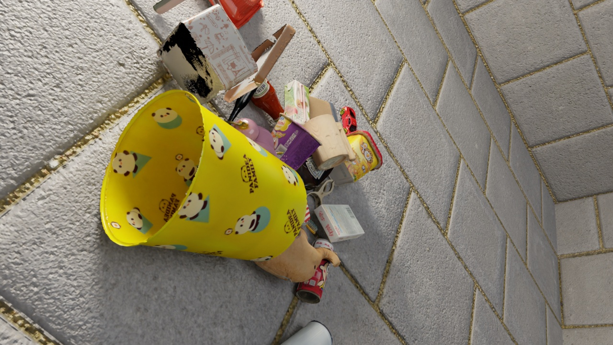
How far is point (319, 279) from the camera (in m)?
0.920
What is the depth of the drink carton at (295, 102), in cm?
106.5
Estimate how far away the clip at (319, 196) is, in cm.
105.1
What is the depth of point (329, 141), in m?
0.986
